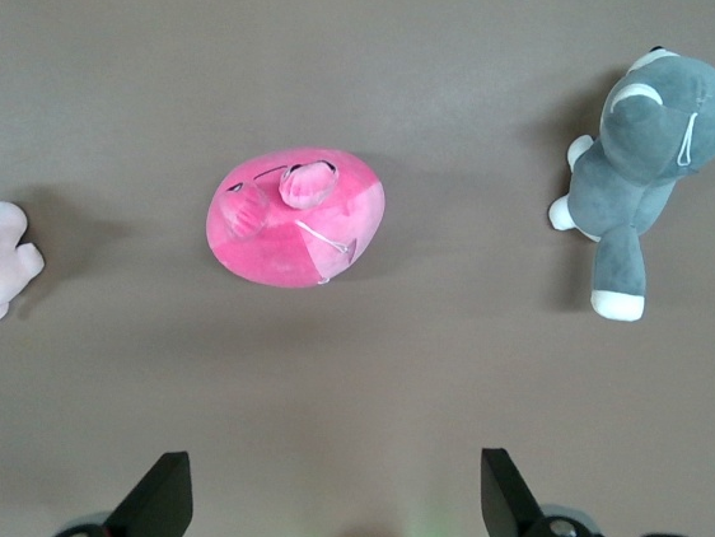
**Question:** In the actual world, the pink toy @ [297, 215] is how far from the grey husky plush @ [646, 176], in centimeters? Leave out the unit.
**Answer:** 33.9

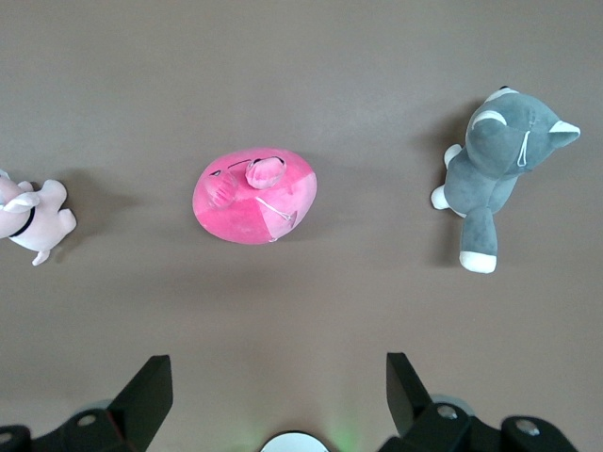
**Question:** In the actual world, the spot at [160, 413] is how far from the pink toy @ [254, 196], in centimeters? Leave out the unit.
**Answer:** 37.0

